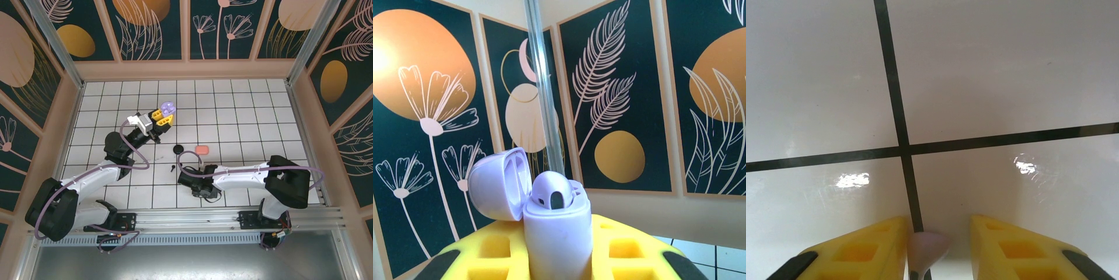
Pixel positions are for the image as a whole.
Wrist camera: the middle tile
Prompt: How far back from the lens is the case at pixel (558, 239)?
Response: Around 6.0 cm.

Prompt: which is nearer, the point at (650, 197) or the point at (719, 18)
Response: The point at (719, 18).

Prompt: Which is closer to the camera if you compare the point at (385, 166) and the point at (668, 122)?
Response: The point at (385, 166).

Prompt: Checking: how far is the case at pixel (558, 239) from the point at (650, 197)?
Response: Around 76.1 cm.

